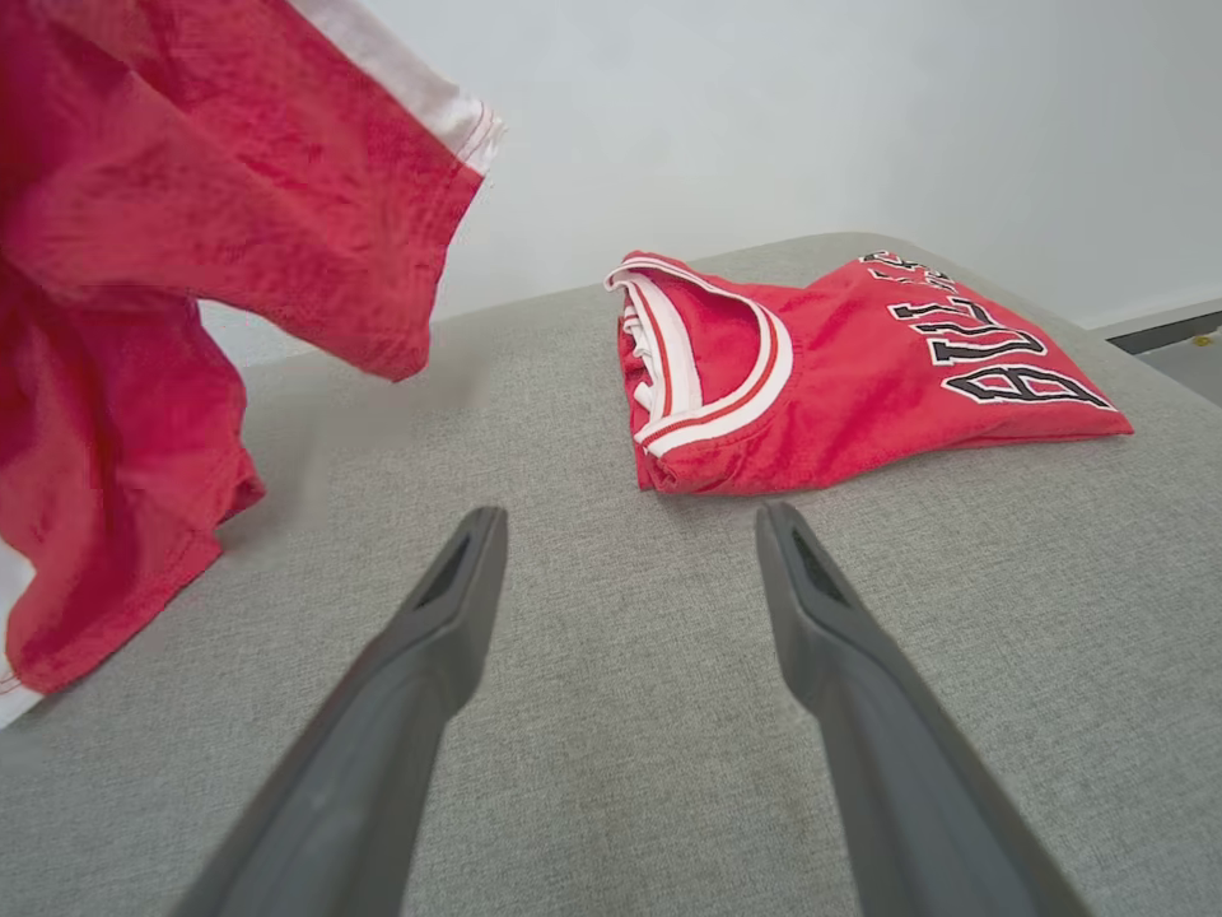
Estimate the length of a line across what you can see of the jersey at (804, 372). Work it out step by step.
Actual size ≈ 21.8 cm
Opposite edges: (623, 374), (1081, 371)
Size in pixels = √((1081 - 623)² + (374 - 371)²) = 458 px
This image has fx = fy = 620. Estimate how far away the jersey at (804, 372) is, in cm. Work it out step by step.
Depth = focal length × actual size / size in pixels = 620 × 21.8 / 458 = 29.5 cm
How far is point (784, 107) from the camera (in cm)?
62.0
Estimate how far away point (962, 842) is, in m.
0.056
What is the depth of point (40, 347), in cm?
22.9
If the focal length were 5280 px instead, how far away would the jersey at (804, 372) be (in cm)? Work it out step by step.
Depth = focal length × actual size / size in pixels = 5280 × 21.8 / 458 = 251.3 cm
